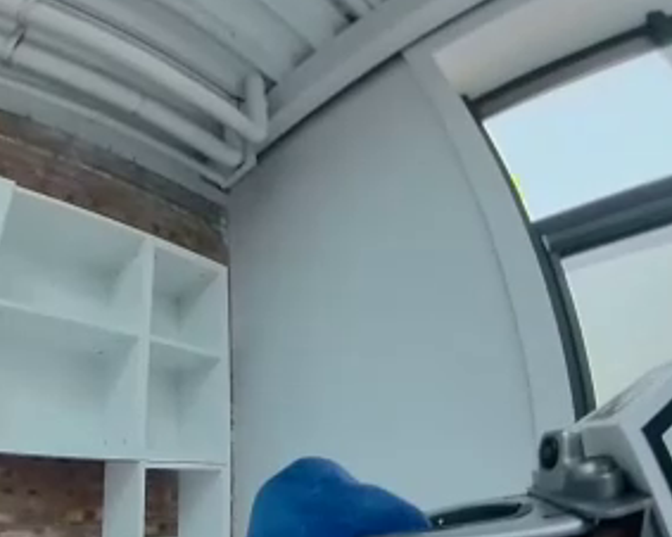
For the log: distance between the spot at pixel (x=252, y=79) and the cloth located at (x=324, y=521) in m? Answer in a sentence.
Taking depth into account, the spot at pixel (x=252, y=79) and the cloth located at (x=324, y=521) are 1.84 metres apart.

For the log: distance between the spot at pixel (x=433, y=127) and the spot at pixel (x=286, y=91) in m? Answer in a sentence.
Taking depth into account, the spot at pixel (x=433, y=127) and the spot at pixel (x=286, y=91) are 0.67 metres apart.

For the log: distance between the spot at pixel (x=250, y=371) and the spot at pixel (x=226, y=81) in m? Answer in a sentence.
Taking depth into account, the spot at pixel (x=250, y=371) and the spot at pixel (x=226, y=81) are 1.33 metres apart.

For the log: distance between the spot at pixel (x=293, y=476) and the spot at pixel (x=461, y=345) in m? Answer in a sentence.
Taking depth into account, the spot at pixel (x=293, y=476) and the spot at pixel (x=461, y=345) are 0.97 metres apart.

